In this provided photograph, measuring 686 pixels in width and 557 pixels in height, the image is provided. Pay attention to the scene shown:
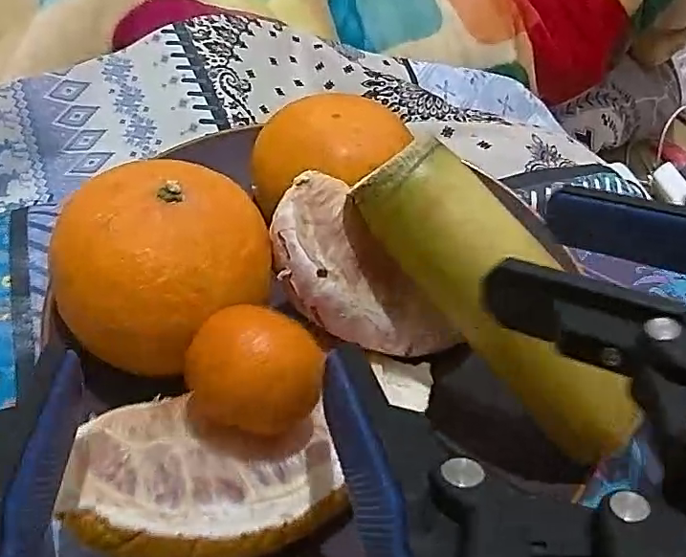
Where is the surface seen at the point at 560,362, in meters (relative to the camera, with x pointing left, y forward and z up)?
(-0.061, 0.156, -0.024)

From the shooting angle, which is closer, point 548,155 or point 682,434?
point 682,434

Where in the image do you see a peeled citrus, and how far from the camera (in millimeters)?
(327, 262), 171 millimeters

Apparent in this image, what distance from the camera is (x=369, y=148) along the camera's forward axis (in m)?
0.202

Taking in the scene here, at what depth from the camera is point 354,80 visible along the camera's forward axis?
14.37 inches

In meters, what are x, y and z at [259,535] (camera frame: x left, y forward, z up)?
(0.016, 0.126, -0.059)

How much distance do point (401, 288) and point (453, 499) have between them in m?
0.109

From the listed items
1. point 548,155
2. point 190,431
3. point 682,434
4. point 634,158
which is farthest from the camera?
point 634,158

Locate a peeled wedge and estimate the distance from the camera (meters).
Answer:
(203, 492), 0.127 meters

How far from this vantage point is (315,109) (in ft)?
0.677

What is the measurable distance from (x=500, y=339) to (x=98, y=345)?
110mm

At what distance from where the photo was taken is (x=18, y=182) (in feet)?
1.020

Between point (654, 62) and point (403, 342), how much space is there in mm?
717

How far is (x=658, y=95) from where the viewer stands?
2.239ft

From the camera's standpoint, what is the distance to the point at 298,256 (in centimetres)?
16.9

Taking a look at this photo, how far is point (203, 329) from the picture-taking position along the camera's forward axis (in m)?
0.137

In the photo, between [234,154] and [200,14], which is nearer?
[234,154]

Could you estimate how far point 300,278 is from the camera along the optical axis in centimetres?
17.0

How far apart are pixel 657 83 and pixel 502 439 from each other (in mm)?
698
